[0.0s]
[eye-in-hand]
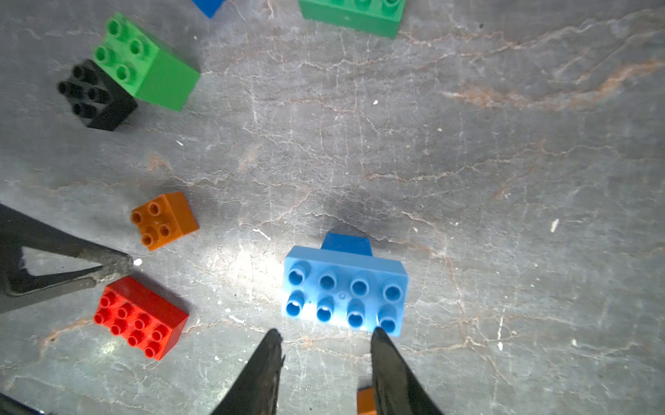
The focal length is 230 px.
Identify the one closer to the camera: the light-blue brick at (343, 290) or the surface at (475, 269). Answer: The light-blue brick at (343, 290).
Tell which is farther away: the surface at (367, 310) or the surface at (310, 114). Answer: The surface at (310, 114).
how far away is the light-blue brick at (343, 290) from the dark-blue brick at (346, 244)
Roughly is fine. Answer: 43 mm.
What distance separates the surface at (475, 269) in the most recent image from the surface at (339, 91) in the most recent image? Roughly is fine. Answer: 153 mm.
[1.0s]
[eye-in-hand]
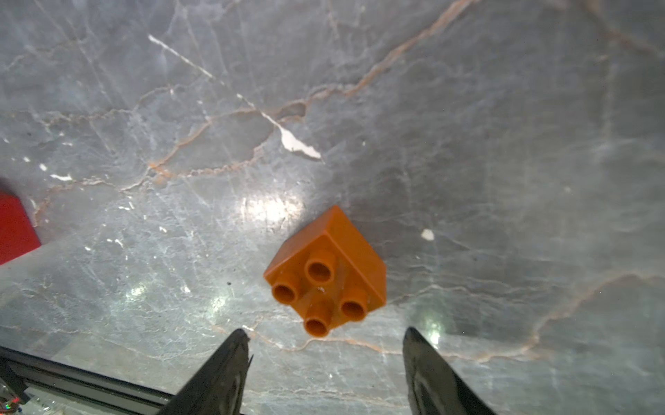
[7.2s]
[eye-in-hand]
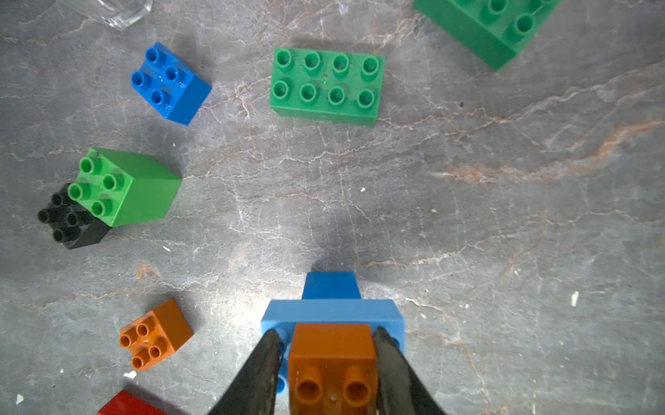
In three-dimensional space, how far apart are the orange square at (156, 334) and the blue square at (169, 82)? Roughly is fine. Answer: 156 mm.
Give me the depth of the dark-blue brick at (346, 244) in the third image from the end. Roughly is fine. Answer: 158 mm.
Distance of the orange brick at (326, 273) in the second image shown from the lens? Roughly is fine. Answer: 74 mm.
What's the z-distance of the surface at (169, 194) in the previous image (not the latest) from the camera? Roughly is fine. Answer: 103 mm.
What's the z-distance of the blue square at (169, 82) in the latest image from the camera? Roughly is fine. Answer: 144 mm.
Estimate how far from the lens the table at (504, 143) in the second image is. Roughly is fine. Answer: 67 mm.
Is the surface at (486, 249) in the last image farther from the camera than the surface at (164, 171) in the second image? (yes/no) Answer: Yes.
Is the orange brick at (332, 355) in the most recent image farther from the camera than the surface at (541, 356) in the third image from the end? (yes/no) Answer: No.
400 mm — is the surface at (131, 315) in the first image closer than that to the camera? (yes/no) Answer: Yes.
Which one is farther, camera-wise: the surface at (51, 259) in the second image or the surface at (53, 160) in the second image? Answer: The surface at (51, 259) in the second image.
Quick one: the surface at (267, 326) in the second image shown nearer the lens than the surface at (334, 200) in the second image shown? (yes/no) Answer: No.
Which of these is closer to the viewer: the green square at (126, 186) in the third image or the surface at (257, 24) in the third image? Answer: The green square at (126, 186) in the third image.
